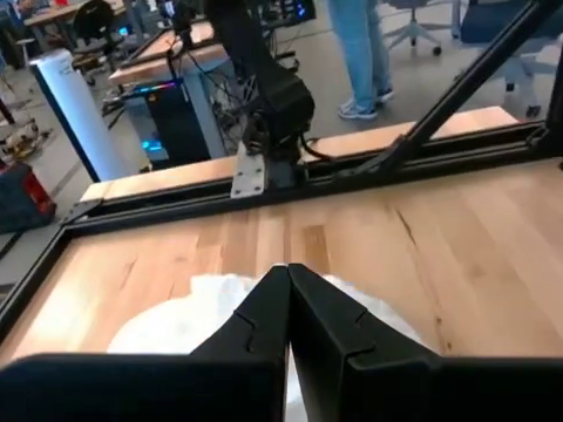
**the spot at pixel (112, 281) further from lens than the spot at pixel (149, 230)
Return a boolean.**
False

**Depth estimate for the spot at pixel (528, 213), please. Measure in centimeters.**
46.9

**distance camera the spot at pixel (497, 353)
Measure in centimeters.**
33.4

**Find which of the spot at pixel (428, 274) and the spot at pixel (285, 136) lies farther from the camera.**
spot at pixel (285, 136)

